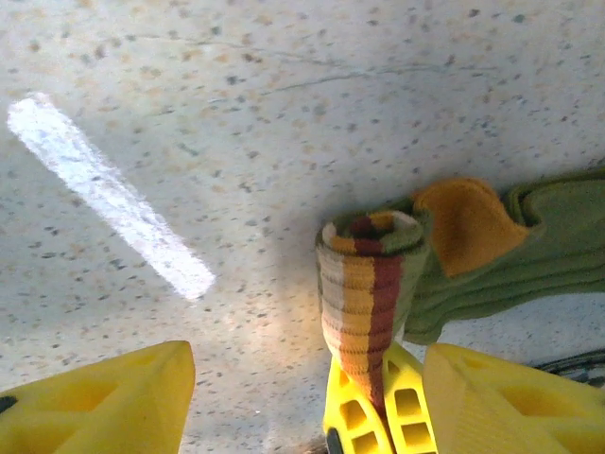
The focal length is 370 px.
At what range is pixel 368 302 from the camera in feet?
0.432

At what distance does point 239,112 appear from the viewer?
0.389 feet

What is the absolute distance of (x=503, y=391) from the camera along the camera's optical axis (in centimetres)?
6.8

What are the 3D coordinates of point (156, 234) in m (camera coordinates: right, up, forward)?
(-0.054, -0.003, 0.135)

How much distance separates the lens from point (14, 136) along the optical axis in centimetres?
10.5

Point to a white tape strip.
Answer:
[104, 194]

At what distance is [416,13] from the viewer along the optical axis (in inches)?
4.57

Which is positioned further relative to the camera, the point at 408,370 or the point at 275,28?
the point at 408,370

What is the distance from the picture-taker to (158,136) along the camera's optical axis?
11.6 centimetres

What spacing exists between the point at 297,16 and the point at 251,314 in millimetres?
123

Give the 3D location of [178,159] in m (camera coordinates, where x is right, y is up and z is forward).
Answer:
(-0.041, 0.022, 0.122)

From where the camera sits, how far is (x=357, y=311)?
135 mm

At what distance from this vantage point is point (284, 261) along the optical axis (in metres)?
0.159

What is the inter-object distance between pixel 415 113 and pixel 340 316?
0.081 meters

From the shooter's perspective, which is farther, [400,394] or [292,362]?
[292,362]

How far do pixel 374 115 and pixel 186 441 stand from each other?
0.689 feet

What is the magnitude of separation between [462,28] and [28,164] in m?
0.145

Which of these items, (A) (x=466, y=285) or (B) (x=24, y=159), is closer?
(B) (x=24, y=159)
